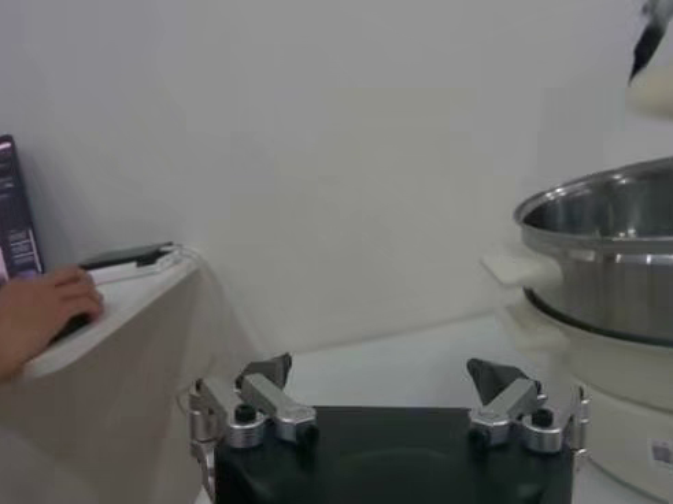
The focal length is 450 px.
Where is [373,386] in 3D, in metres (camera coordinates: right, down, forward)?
(0.050, 0.181, 0.604)

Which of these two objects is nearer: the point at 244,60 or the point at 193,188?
the point at 244,60

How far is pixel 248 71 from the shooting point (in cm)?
67.5

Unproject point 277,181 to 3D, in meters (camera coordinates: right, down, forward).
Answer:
(-0.090, -0.109, 0.708)

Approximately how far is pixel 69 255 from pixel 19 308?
0.382 m

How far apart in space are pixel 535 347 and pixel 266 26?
1.849ft

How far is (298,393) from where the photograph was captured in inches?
25.07

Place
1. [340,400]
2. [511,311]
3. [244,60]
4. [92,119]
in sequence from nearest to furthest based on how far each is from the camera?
[511,311] < [340,400] < [244,60] < [92,119]

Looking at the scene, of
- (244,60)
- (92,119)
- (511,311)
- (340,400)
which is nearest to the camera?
(511,311)

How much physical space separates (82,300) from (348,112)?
1.388 feet

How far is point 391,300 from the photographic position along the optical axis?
726 mm

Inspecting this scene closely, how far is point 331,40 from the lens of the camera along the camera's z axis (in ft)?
2.121

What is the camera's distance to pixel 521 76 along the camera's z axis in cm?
61.7

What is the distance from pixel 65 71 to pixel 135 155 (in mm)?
161

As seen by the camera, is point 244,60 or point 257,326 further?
point 257,326

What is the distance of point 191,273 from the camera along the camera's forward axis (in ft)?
2.500

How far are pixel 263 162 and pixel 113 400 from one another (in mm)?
522

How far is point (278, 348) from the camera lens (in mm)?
771

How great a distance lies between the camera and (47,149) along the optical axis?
0.756 meters

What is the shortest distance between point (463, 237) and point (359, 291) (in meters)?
0.185

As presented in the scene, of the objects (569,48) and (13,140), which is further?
(13,140)

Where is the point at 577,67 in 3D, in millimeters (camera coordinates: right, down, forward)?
(334, -255, 602)

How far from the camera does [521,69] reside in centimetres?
61.5
